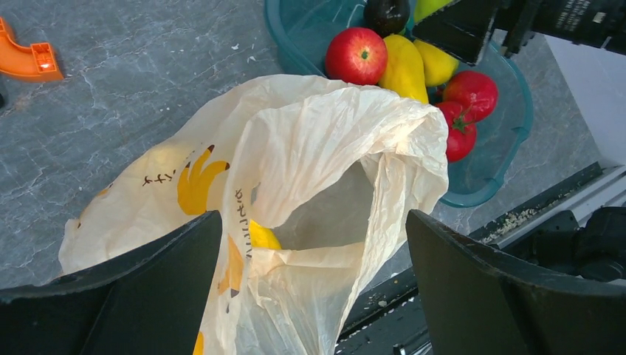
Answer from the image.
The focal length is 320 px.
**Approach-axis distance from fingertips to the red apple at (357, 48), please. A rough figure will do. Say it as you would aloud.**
twenty-eight centimetres

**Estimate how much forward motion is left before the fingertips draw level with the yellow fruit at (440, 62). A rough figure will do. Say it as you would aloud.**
thirty-two centimetres

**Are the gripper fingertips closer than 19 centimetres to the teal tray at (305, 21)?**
no

